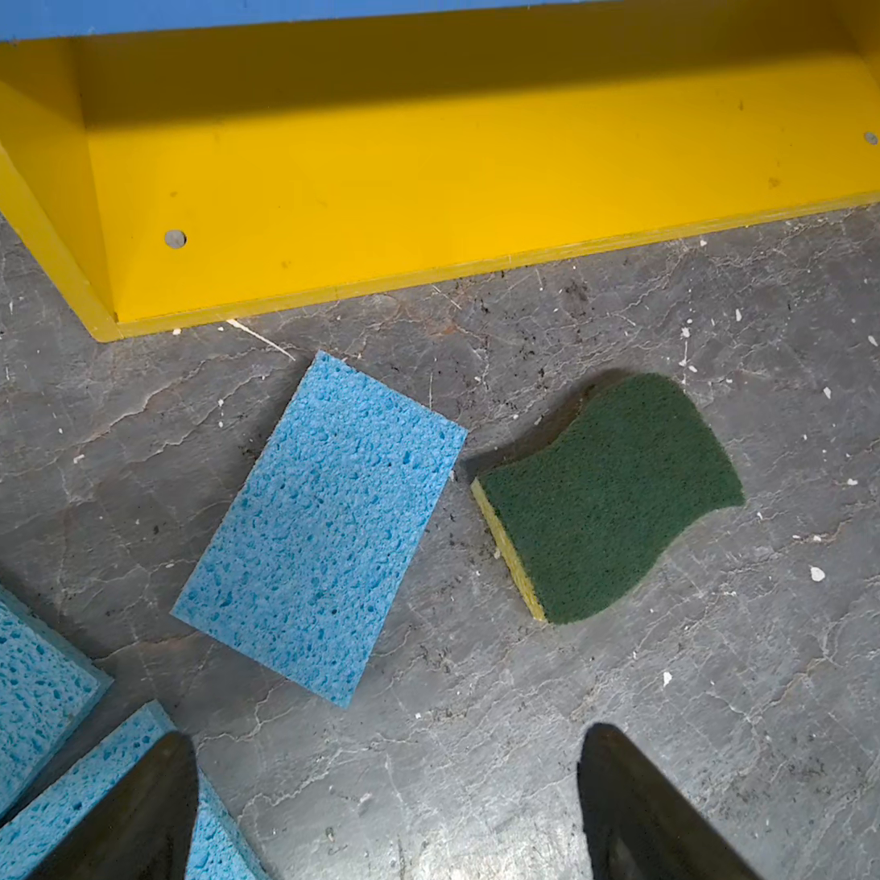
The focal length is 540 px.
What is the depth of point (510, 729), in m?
0.23
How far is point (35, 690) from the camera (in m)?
0.19
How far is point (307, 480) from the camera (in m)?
0.23
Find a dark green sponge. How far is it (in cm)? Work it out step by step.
Pixel: (610, 497)
Edges: (551, 412), (651, 568)
Size in pixels = sqrt((651 - 551)^2 + (568 - 412)^2) = 185 px
Real size ≈ 8.2 cm
Depth = focal length * real size / size in pixels = 540 * 8.2 / 185 = 23.9 cm
